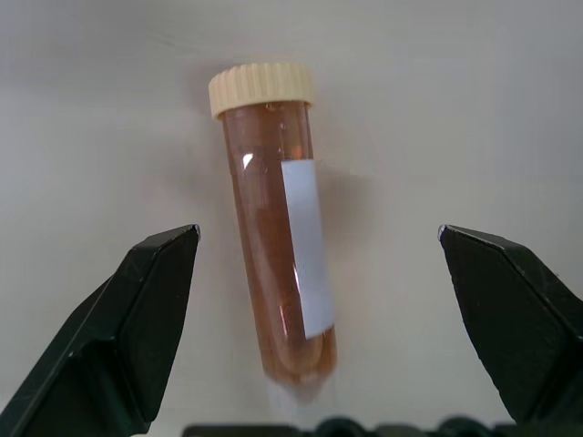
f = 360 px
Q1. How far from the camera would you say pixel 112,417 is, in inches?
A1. I'd estimate 2.5 inches.

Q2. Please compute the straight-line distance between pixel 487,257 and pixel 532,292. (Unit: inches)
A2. I'd say 0.6 inches.

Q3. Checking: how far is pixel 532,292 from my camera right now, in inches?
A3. 2.7 inches.

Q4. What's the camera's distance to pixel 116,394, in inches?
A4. I'd estimate 2.5 inches.

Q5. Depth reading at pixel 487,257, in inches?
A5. Maybe 3.2 inches.

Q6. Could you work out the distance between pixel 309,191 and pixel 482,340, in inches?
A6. Roughly 2.6 inches.

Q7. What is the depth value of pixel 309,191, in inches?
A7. I'd say 4.7 inches.

